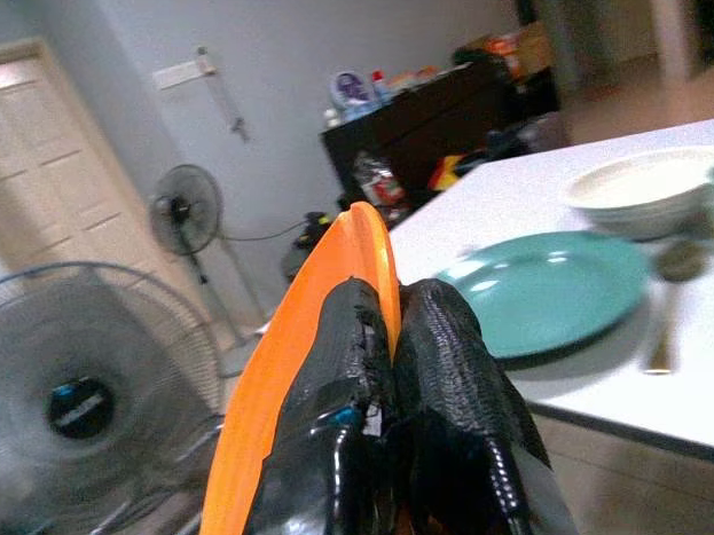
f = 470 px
The z-distance from the camera to the teal plate at <548, 293> is 49.2 cm.
The range from the camera to the spot at pixel <415, 223> is 92.1 cm.
From the viewpoint of this photo, the spot at pixel <326, 345> is 7.3 cm away.
Out of the spot at pixel <407, 496> and the spot at pixel <122, 480>, closest to the camera is the spot at pixel <407, 496>.
In camera coordinates, the spot at pixel <667, 181> has a depth of 55.3 cm.
As far as I can tell, the spot at pixel <49, 312> is 74.1 cm from the camera.
The spot at pixel <62, 432> appears at a camera distance of 74.3 cm.
